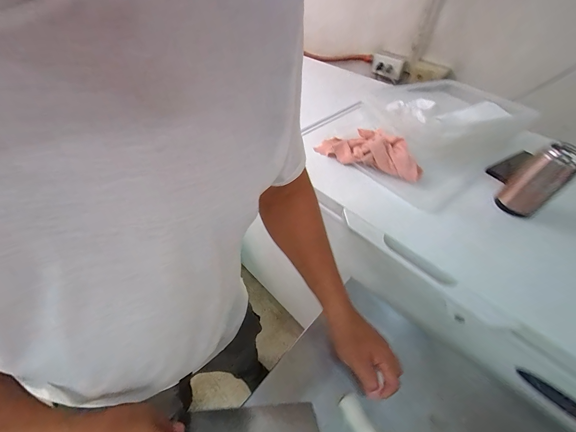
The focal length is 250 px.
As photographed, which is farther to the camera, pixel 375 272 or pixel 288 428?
pixel 375 272

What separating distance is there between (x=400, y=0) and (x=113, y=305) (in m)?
1.345

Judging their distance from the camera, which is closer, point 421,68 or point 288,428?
point 288,428

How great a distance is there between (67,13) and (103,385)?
1.029 ft

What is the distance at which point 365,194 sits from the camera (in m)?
0.597

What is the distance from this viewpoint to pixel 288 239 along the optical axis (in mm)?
409

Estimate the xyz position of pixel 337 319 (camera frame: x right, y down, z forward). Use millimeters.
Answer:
(76, 158, 378)

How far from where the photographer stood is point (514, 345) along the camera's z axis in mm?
390

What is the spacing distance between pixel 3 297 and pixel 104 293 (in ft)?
0.170

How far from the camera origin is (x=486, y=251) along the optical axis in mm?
529

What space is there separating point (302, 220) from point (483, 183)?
0.481 metres

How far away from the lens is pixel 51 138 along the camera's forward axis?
12.5 cm

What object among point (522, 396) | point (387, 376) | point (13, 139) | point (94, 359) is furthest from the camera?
point (522, 396)

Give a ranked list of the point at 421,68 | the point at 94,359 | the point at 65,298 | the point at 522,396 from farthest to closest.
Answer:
1. the point at 421,68
2. the point at 522,396
3. the point at 94,359
4. the point at 65,298

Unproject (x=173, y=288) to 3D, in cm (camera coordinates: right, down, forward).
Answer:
(-10.2, 6.5, 22.1)

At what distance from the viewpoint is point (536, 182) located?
422 mm

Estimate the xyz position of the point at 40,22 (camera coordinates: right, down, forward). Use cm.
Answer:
(-10.3, -8.1, 10.4)

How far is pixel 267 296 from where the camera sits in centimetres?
142.9

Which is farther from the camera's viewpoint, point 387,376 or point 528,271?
point 528,271

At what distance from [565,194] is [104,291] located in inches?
40.22

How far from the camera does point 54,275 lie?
162 mm

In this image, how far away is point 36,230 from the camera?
0.473 ft

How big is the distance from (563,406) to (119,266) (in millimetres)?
636
